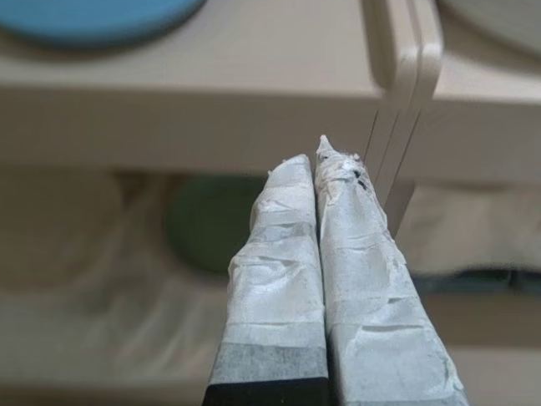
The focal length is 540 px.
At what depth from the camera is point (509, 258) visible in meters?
0.746

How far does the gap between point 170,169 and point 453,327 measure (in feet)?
1.825

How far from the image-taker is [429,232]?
69.3 cm

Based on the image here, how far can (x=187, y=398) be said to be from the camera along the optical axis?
1.093m

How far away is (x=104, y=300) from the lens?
743mm

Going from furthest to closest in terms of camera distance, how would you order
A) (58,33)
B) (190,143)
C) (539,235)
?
(539,235) > (190,143) > (58,33)

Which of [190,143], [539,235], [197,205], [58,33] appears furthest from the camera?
[197,205]

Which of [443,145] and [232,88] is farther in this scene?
[443,145]

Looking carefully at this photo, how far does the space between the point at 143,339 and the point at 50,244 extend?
0.191 meters

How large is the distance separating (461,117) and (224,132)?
164 millimetres

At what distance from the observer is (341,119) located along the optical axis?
370 millimetres

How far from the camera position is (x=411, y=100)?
0.355m

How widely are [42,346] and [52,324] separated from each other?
2.21 inches

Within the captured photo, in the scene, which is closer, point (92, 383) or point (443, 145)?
point (443, 145)

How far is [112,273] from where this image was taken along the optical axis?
75.3 cm

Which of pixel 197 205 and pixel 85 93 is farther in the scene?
pixel 197 205

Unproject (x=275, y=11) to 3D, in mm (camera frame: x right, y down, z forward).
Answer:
(4, -142, 395)

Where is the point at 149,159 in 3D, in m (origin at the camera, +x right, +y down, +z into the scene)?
(-0.091, -0.033, 0.405)

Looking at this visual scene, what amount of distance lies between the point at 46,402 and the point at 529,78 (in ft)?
3.549

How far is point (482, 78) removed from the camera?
36.1cm

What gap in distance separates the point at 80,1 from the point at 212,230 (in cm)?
42.1

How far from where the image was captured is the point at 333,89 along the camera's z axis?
35.5 cm

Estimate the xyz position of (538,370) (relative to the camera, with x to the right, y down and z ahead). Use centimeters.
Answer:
(42.0, 26.3, 84.1)
